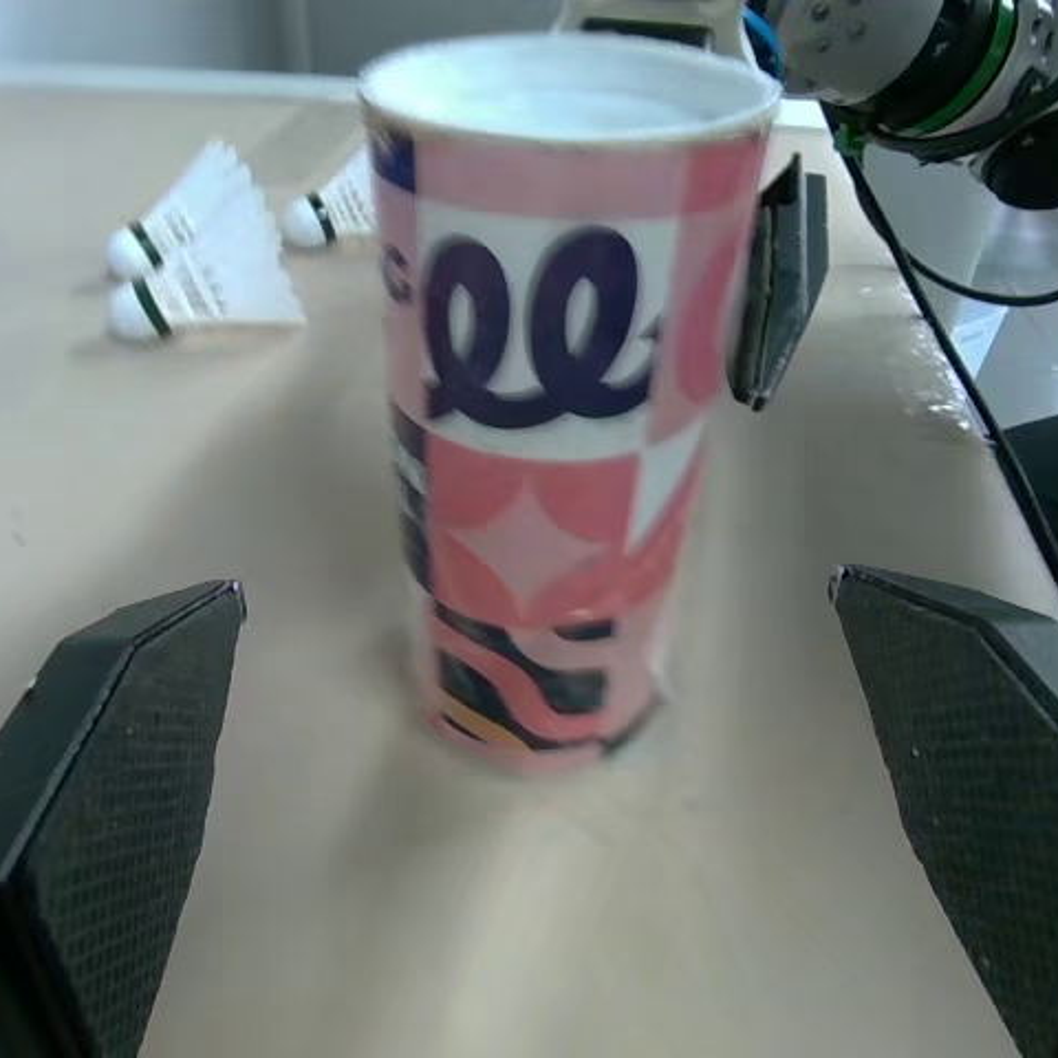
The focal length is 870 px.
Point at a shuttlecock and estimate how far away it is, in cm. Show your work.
Location: (214, 175)
Opposite edges: (114, 275), (237, 158)
Apparent span = √((237 - 114)² + (275 - 158)²) = 170 px
Physical span ≈ 8.5 cm
Depth = focal length × physical span / apparent span = 870 × 8.5 / 170 = 43.5 cm
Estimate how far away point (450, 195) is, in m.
0.131
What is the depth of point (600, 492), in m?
0.158
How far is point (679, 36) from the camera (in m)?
0.226
